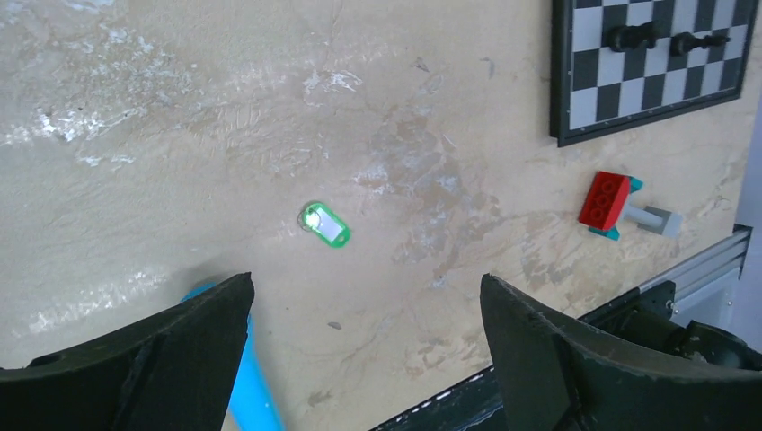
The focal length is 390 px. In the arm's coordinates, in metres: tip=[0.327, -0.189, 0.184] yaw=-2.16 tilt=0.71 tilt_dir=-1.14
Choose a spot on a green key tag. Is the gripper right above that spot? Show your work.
Green key tag: pixel (318, 220)
Spot straight below the gripper: (284, 198)
Offset right in the picture ~ 0.025 m
Offset up in the picture ~ -0.019 m
Picture right, in the arm's axes = (cos(yaw), sin(yaw)) = (cos(-2.16), sin(-2.16)) = (-0.556, -0.831)
Picture up, in the arm's axes = (-sin(yaw), cos(yaw)) = (0.831, -0.556)
Move = offset right * picture right + offset up * picture up = 0.025 * (-0.556, -0.831) + (-0.019) * (0.831, -0.556) = (-0.030, -0.010) m
Target = tip + move = (0.327, -0.189) + (-0.030, -0.010) = (0.297, -0.199) m
Distance to move = sqrt((-0.030)**2 + (-0.010)**2) = 0.032 m
Lined up (within 0.02 m)? 0.032 >= 0.02, so no
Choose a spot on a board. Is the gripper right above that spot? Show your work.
Board: pixel (617, 90)
Spot straight below the gripper: (284, 198)
Offset right in the picture ~ 0.336 m
Offset up in the picture ~ 0.091 m
Picture right, in the arm's axes = (cos(yaw), sin(yaw)) = (cos(-2.16), sin(-2.16)) = (-0.556, -0.831)
Picture up, in the arm's axes = (-sin(yaw), cos(yaw)) = (0.831, -0.556)
Move = offset right * picture right + offset up * picture up = 0.336 * (-0.556, -0.831) + 0.091 * (0.831, -0.556) = (-0.111, -0.330) m
Target = tip + move = (0.327, -0.189) + (-0.111, -0.330) = (0.216, -0.519) m
Distance to move = sqrt((-0.111)**2 + (-0.330)**2) = 0.348 m
Lined up (within 0.02 m)? 0.348 >= 0.02, so no
